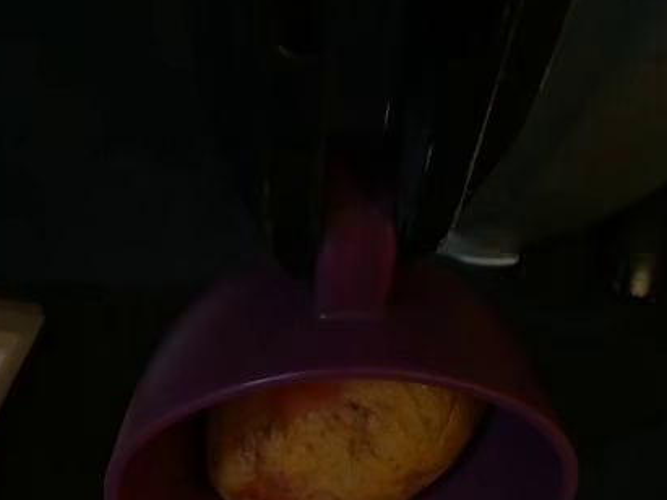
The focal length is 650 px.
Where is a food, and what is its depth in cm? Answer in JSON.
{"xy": [312, 460], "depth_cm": 14.6}
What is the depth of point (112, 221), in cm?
67.0
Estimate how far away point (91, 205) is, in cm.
67.4
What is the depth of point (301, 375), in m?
0.089
